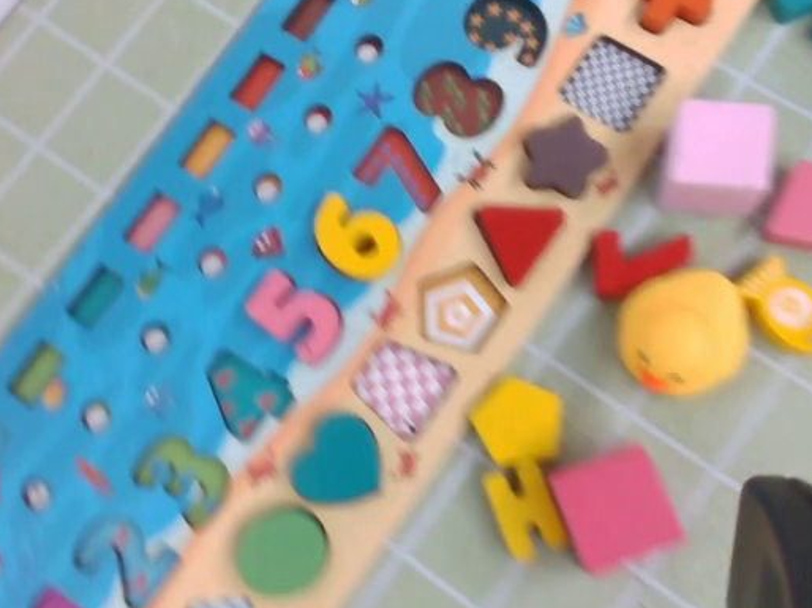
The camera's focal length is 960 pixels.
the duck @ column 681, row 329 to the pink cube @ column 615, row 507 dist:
6.9 cm.
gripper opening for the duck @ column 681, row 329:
4.9 cm.
